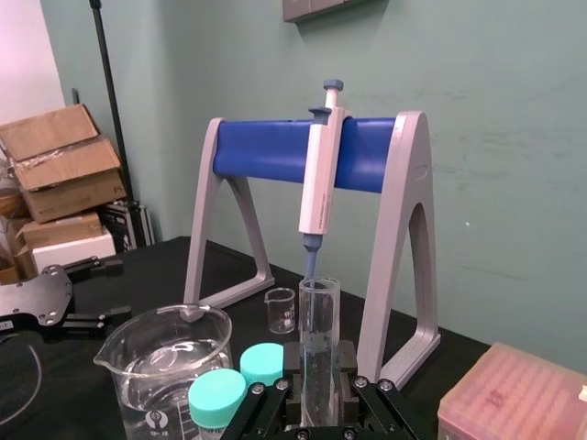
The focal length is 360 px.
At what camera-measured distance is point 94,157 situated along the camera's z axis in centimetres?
166.1

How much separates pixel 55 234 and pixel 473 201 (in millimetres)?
1665

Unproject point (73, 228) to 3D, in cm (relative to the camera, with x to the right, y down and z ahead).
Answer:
(-100.1, 1.3, 160.8)

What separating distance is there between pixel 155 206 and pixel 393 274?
156.0cm

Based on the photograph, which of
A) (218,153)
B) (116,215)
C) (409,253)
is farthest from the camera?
(116,215)

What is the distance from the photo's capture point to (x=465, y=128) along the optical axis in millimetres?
647

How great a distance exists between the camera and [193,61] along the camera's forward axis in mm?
1181

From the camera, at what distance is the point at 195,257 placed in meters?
0.494

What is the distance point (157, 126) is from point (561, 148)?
1.371m

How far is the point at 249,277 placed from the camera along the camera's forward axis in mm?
655

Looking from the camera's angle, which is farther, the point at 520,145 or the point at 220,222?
the point at 220,222

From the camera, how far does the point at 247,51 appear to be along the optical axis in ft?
3.255

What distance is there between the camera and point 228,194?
124.7cm

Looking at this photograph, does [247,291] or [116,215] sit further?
[116,215]

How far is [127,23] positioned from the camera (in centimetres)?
142.9

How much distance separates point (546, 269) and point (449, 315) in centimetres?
21.6

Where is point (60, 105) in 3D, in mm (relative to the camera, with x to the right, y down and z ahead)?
(-1512, -766, 2282)

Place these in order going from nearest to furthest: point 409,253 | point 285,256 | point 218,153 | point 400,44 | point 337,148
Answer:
point 337,148, point 218,153, point 400,44, point 409,253, point 285,256

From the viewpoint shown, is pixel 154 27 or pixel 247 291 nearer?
pixel 247 291

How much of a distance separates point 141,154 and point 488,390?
5.449 ft

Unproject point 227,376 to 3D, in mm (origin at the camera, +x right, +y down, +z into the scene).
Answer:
(-43, 92, 220)

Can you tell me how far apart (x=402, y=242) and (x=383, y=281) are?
0.038 m

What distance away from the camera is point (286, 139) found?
40.1 cm
